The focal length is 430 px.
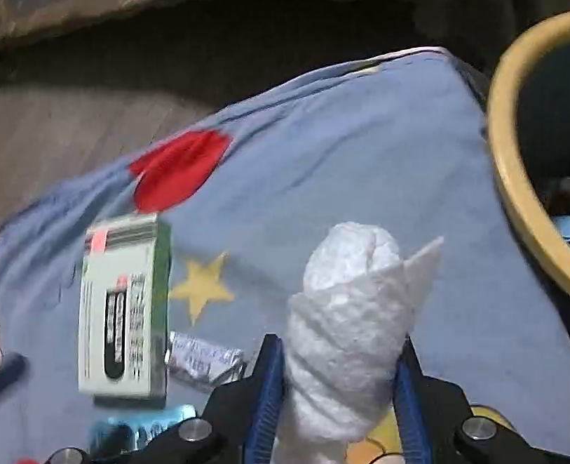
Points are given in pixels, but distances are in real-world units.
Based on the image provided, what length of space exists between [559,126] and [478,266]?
191 millimetres

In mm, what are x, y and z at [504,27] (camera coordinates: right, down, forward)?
(245, -240, 410)

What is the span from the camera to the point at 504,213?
0.23 m

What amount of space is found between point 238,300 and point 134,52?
0.81 metres

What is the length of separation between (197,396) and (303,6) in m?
0.71

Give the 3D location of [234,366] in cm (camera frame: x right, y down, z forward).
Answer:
(-3.2, 8.1, 25.1)

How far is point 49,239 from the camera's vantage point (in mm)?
354

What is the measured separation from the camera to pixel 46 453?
0.918 ft

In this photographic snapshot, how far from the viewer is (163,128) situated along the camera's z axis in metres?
0.73

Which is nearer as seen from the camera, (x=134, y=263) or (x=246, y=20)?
(x=134, y=263)

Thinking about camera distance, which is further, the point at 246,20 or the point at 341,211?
the point at 246,20

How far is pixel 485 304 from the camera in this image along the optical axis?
216 mm

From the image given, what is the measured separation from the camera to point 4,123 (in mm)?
1025

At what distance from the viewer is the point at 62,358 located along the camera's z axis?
1.022 ft

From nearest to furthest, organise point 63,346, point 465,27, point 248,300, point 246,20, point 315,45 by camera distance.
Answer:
point 248,300 < point 63,346 < point 465,27 < point 315,45 < point 246,20

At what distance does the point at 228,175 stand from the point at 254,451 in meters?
0.26

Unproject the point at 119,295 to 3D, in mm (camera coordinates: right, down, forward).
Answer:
(-118, 43, 287)

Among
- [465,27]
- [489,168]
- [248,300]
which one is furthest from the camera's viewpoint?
[465,27]

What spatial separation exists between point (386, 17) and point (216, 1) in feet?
1.30

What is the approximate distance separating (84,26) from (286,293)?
925mm

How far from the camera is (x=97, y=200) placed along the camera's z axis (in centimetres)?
34.4

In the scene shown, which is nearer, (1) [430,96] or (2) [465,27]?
(1) [430,96]

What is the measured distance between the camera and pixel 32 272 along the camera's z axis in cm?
35.5
